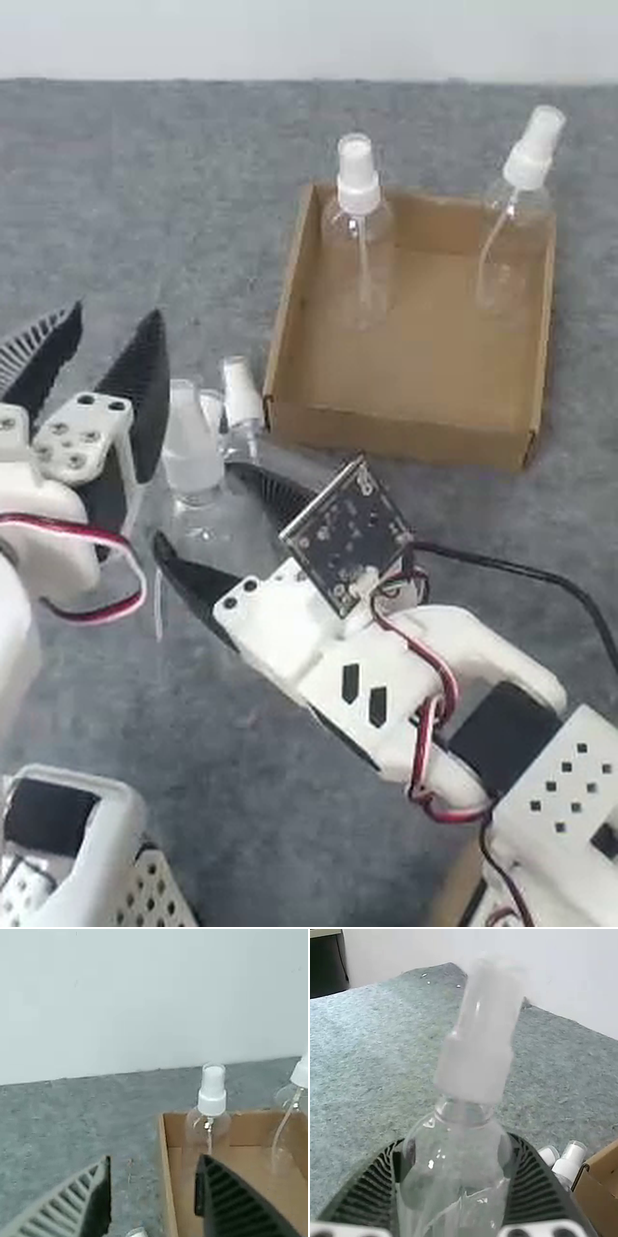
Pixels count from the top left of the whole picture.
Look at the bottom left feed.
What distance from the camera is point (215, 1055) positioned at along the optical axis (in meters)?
0.66

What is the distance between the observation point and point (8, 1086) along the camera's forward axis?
1.911 ft

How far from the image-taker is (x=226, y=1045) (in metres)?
0.66

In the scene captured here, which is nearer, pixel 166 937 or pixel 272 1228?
pixel 272 1228

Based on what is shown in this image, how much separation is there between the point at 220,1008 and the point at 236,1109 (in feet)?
0.50

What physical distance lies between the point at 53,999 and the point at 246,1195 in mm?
517

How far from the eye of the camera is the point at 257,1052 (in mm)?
666

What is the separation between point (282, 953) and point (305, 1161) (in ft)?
0.91

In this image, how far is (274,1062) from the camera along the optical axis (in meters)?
0.66

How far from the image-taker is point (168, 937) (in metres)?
0.53

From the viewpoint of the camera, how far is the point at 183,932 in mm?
526

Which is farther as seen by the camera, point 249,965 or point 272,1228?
point 249,965

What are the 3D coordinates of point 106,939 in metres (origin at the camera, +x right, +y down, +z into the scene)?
(-0.058, -0.175, 0.521)

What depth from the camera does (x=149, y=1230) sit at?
43.5 cm

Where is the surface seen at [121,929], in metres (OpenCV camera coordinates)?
(-0.039, -0.185, 0.515)

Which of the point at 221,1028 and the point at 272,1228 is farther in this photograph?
the point at 221,1028

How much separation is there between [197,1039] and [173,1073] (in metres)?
0.07

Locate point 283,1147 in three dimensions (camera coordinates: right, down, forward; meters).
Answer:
(0.155, 0.077, 0.497)

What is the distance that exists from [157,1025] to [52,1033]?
0.15m

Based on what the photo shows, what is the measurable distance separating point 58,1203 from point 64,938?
468 millimetres

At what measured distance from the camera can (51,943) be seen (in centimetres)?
51.6
